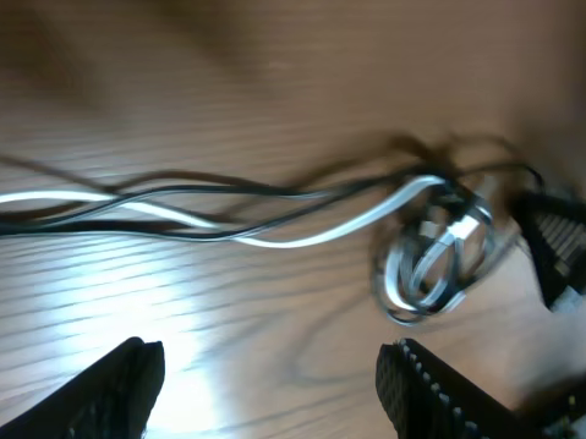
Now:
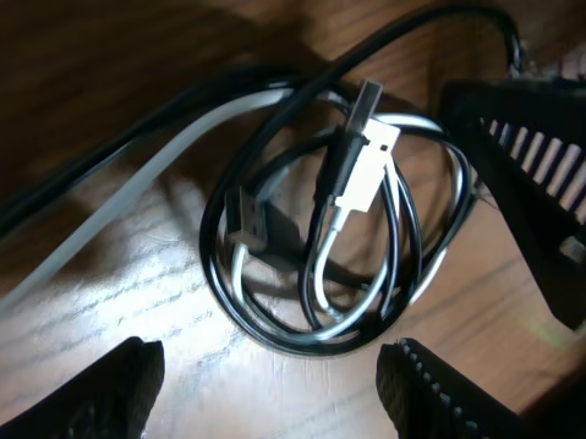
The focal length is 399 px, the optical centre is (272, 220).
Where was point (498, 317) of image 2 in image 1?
[479, 344]
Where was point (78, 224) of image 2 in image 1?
[317, 212]
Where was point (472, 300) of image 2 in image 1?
[468, 326]
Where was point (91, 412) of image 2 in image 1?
on the gripper
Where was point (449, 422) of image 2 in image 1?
on the gripper
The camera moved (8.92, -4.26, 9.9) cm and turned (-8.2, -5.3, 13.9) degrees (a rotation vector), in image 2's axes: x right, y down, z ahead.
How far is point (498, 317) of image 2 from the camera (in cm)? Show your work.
Match in image 1: (479, 344)
Lens distortion: small
With the camera's turn undone = (479, 344) rotated by (8.2, 5.3, -13.9) degrees = (540, 231)
Shift in y = 231 - 317 = -86 px
Pixels from centre = 231 - 220 = 11 px
Depth = (focal length * move down - pixels from centre * move ahead) / shift = (399 * (-4.26) - 11 * 9.9) / (-86) = (-1699.74 - 108.9) / (-86) = -1808.64 / (-86) = 21.0 cm
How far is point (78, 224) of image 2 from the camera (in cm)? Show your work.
Match in image 1: (317, 212)
Lens distortion: small
With the camera's turn undone = (317, 212) rotated by (8.2, 5.3, -13.9) degrees = (345, 139)
Shift in x = 345 - 78 = 267 px
Pixels from centre = 345 - 272 = 73 px
Depth = (focal length * move right - pixels from centre * move ahead) / shift = (399 * 8.92 - 73 * 9.9) / 267 = (3559.08 - 722.7) / 267 = 2836.38 / 267 = 10.6 cm
